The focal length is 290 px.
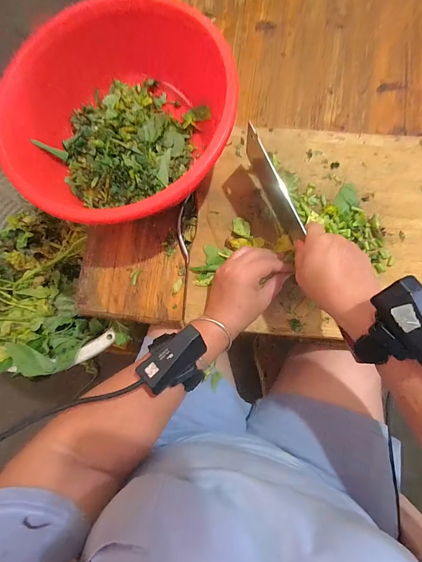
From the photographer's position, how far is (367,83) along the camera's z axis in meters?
0.468

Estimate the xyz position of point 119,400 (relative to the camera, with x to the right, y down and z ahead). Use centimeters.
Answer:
(-8.8, 11.6, 28.7)

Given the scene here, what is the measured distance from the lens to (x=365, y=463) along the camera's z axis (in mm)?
366

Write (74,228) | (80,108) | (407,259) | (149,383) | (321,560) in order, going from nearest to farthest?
(321,560), (149,383), (407,259), (80,108), (74,228)

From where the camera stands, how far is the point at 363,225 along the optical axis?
1.339 feet

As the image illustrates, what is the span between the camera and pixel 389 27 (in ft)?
1.572

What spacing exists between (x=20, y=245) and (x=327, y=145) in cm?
62.0

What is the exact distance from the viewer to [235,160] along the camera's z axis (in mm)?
435

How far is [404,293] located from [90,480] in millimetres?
299

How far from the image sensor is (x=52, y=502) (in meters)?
0.218

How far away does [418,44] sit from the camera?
0.475 meters

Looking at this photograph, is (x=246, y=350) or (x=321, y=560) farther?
(x=246, y=350)

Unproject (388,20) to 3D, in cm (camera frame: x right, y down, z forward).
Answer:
(30.2, -44.3, 48.1)

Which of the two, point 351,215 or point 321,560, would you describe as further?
point 351,215

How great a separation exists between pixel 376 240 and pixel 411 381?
0.759 feet

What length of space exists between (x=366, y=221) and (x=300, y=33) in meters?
0.352

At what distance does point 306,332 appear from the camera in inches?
15.54

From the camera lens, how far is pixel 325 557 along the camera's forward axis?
19.3 centimetres

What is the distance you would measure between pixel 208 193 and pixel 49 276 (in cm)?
40.9

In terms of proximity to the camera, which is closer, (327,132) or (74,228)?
(327,132)

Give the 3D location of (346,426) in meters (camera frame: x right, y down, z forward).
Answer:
(0.181, 0.193, 0.387)

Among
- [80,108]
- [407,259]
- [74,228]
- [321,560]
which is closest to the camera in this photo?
[321,560]

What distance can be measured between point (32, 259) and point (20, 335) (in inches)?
7.10
